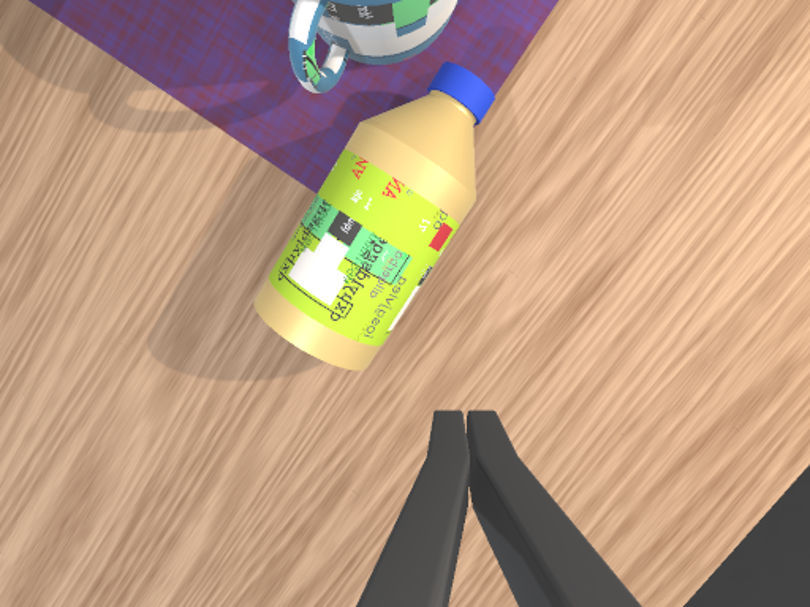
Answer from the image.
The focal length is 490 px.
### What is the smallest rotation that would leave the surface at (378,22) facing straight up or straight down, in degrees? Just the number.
89

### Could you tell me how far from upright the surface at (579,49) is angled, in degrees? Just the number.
90

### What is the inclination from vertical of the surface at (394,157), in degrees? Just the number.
76

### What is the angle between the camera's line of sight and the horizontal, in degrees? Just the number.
81

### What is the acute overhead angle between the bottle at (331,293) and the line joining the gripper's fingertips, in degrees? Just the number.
57

